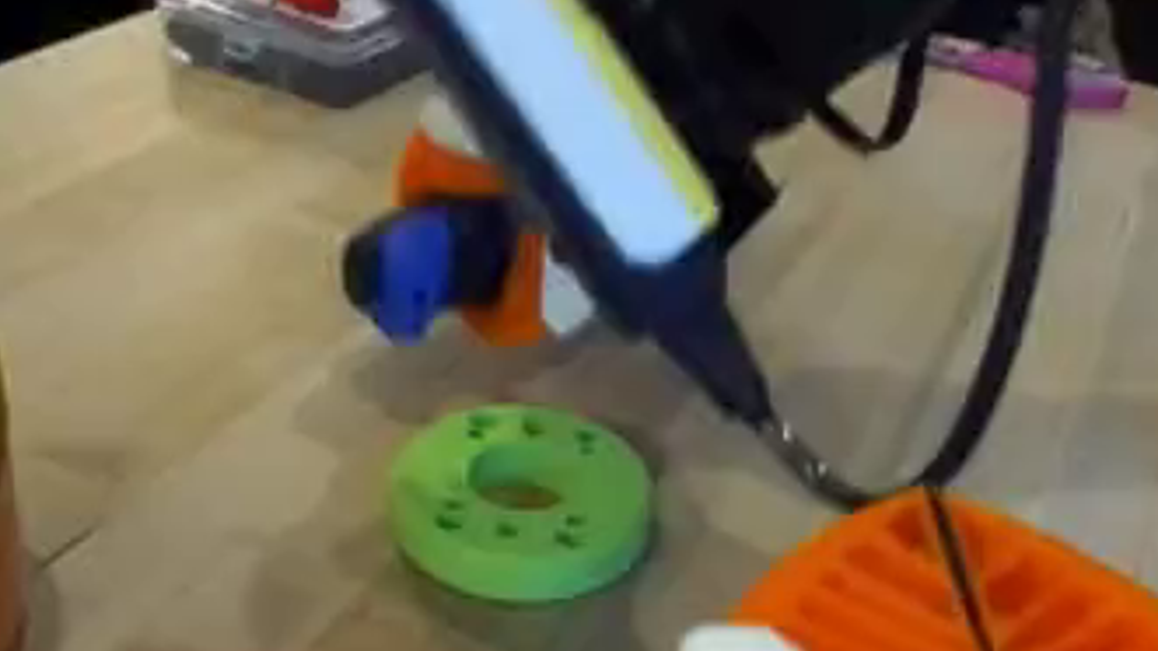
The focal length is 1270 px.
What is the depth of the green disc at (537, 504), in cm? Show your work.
Actual size ~ 8.6 cm
Edges: (390, 504), (648, 504)
Apparent size = 648 - 390 = 258 px
Distance from the camera = focal length * actual size / apparent size = 1270 * 8.6 / 258 = 42.3 cm
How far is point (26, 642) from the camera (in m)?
0.379
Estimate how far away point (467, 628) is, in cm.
40.2
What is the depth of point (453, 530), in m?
0.408
